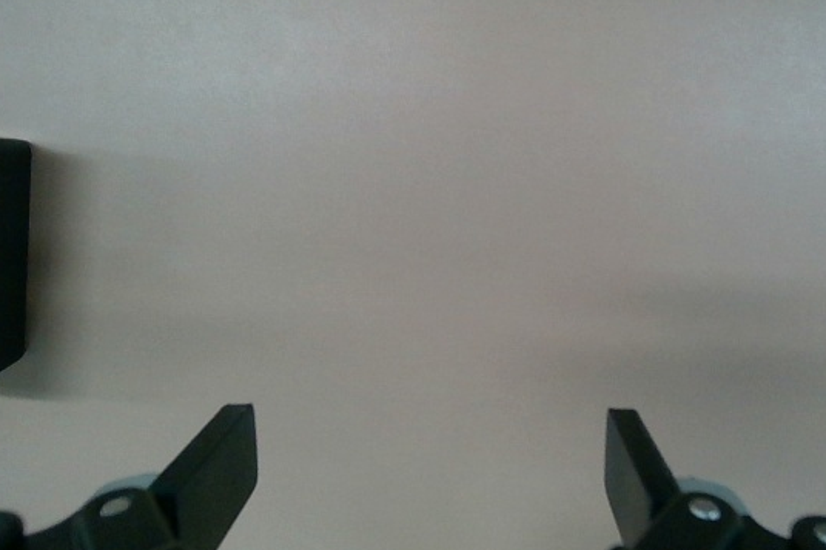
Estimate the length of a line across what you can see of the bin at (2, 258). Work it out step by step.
Actual span: about 21.6 cm
Opposite edges: (6, 139), (6, 367)
Span in the image = 367 - 139 = 228 px
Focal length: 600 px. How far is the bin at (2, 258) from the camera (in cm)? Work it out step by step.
Distance from the camera = focal length * actual span / span in the image = 600 * 21.6 / 228 = 56.8 cm
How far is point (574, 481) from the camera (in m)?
0.593
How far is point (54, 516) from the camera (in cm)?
60.8
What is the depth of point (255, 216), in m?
0.572
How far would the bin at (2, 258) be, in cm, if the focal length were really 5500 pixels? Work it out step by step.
Distance from the camera = focal length * actual span / span in the image = 5500 * 21.6 / 228 = 521.1 cm
